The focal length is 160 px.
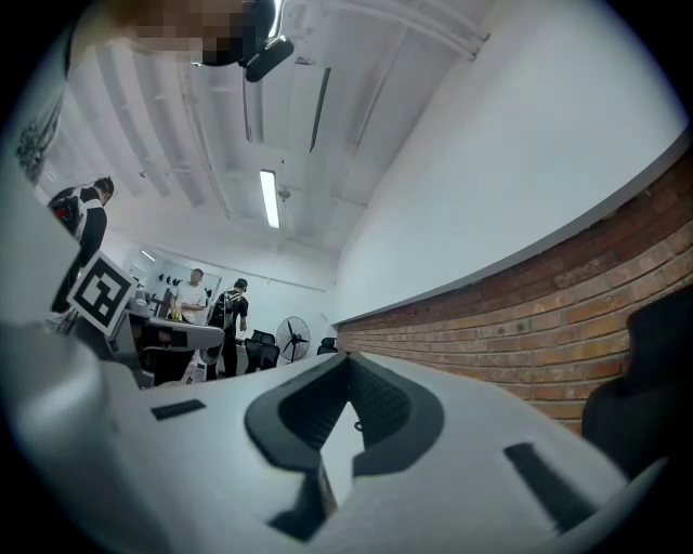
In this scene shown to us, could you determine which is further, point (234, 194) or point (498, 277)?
point (234, 194)

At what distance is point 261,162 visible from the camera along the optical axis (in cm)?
208.8

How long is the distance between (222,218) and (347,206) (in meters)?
3.289

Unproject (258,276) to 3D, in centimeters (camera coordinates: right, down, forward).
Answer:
(-192.7, 6.9, 326.5)

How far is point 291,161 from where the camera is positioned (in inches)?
79.51

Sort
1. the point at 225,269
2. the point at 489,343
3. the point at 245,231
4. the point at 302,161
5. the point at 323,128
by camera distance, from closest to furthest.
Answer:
the point at 489,343
the point at 323,128
the point at 302,161
the point at 225,269
the point at 245,231

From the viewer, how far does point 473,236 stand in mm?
571

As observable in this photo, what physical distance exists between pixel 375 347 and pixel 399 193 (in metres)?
1.497

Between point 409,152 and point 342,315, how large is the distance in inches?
87.67

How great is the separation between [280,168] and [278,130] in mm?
1050

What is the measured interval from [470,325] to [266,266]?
365.2 centimetres

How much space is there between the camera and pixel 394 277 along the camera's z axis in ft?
3.864

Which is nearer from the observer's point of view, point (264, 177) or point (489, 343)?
point (489, 343)

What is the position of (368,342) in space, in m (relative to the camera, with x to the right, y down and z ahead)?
(0.231, 0.750, 1.672)

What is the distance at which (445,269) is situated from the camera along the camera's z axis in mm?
706

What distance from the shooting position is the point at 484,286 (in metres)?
0.601

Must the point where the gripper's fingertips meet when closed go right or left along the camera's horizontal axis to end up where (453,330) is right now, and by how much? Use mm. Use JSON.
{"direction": "right", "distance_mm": 545}

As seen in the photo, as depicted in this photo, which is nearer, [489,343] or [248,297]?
[489,343]

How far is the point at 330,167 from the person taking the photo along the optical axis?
2.006 m

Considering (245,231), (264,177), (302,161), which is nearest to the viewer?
(264,177)

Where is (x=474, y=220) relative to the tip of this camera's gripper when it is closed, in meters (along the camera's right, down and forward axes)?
(0.549, -0.279, 0.464)

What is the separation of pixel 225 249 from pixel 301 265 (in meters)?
1.833

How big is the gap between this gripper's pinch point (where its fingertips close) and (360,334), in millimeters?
2003

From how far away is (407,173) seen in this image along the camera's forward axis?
126.8 cm

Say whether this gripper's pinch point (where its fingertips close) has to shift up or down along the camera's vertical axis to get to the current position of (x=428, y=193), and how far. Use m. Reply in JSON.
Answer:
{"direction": "up", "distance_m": 0.578}

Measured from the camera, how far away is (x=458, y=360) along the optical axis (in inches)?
24.69

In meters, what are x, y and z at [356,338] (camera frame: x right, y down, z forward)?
(0.124, 0.856, 2.053)
